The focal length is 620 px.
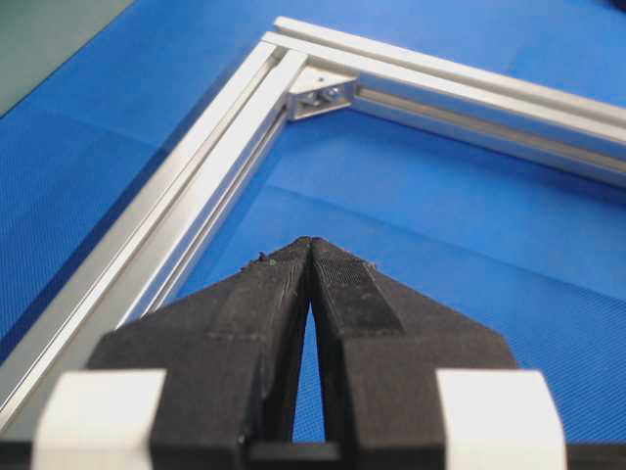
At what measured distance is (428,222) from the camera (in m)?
0.305

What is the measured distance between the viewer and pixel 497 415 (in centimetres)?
6.3

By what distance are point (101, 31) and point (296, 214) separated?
200 mm

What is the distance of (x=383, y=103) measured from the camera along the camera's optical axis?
350mm

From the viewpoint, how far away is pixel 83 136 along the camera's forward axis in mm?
330

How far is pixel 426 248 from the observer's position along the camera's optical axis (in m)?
0.294

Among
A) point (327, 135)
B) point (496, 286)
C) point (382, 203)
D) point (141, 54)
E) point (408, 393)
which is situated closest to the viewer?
point (408, 393)

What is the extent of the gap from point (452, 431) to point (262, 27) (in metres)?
0.386

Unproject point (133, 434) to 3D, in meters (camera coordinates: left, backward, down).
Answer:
(0.017, -0.062, 0.020)

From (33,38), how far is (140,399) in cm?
37.7

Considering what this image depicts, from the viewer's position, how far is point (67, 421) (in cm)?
6.3

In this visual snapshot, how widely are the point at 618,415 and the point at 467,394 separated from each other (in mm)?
214

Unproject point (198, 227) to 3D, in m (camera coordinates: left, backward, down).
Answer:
(0.046, -0.274, -0.001)

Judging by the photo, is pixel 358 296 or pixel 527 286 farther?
pixel 527 286

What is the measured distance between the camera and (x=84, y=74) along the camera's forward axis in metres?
0.366

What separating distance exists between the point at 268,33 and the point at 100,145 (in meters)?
0.119

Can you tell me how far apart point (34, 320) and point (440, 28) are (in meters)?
0.322

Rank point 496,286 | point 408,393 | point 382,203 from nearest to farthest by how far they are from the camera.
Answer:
point 408,393
point 496,286
point 382,203

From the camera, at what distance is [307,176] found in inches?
12.62

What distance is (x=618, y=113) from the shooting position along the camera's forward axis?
0.328m

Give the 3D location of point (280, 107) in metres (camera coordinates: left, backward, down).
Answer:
(0.011, -0.333, -0.066)

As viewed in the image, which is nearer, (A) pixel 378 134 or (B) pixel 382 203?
(B) pixel 382 203
